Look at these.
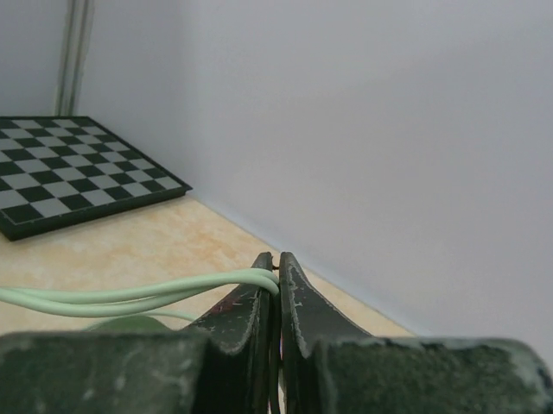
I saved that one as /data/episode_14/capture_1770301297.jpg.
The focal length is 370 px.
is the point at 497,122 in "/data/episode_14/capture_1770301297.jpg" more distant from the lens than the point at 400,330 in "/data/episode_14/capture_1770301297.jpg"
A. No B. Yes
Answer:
A
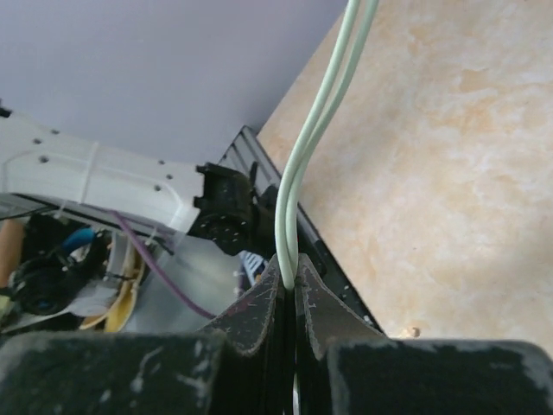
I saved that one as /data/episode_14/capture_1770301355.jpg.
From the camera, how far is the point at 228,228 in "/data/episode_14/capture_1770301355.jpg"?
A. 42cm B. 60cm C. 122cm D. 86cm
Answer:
A
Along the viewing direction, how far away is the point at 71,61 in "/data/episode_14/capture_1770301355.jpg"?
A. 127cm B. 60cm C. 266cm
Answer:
B
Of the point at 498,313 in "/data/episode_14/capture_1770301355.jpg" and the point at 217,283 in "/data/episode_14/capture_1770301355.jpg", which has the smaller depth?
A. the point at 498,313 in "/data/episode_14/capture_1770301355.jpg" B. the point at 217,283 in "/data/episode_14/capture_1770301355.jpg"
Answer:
A
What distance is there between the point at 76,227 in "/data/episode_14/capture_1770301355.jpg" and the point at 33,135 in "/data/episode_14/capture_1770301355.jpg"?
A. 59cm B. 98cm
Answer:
A
